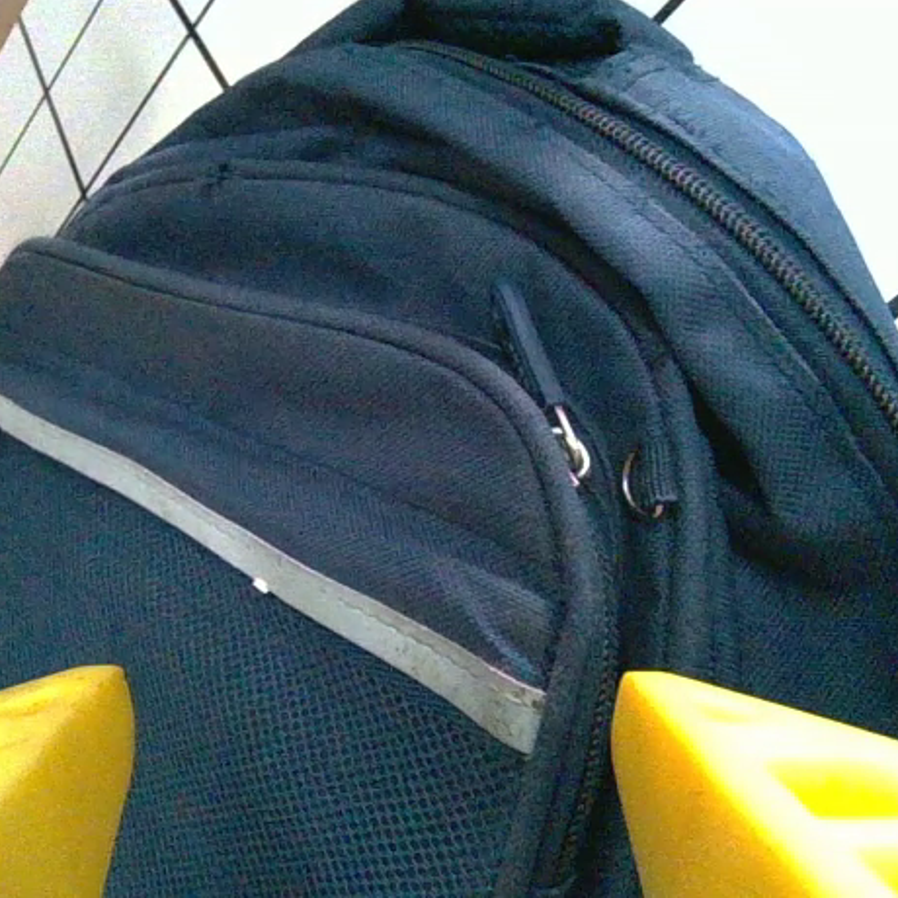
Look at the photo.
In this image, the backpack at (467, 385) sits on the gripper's right.
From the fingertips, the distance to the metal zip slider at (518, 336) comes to 0.08 meters.
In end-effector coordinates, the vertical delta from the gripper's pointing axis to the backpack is 0.02 meters up.
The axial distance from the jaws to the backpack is 0.06 meters.
